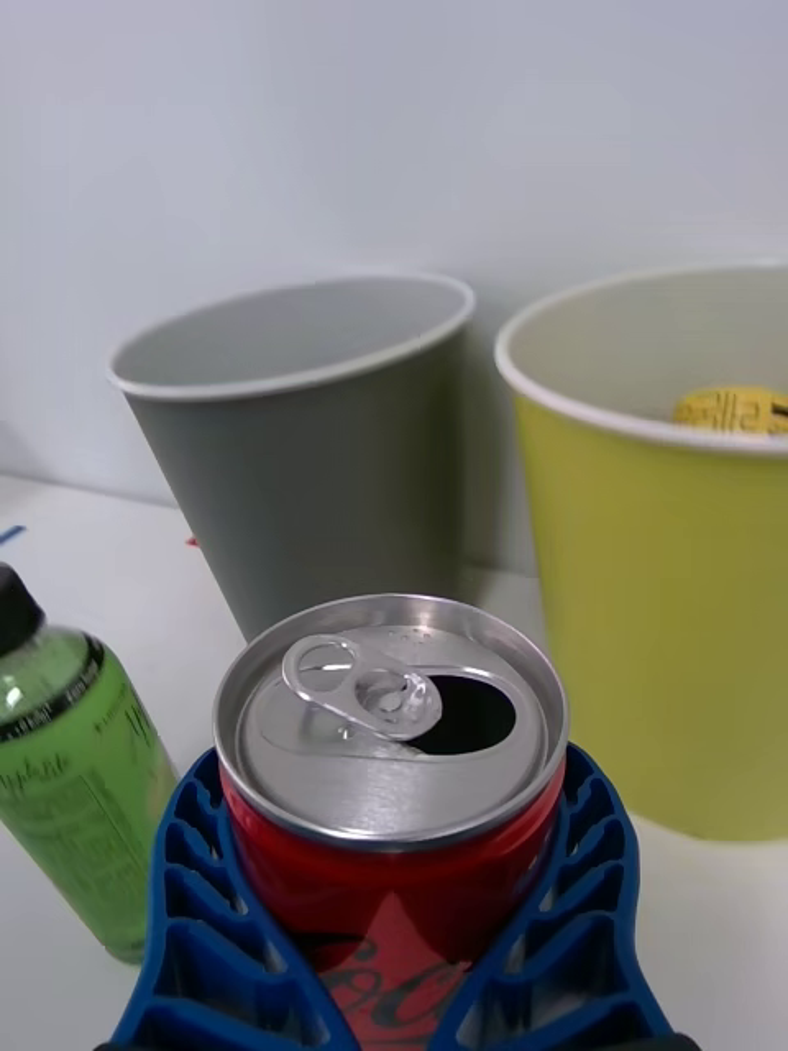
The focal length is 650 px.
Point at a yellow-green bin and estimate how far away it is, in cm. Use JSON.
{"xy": [665, 585], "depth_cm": 22.3}
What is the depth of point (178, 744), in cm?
42.0
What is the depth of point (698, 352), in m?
0.348
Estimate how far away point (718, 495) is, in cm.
19.3
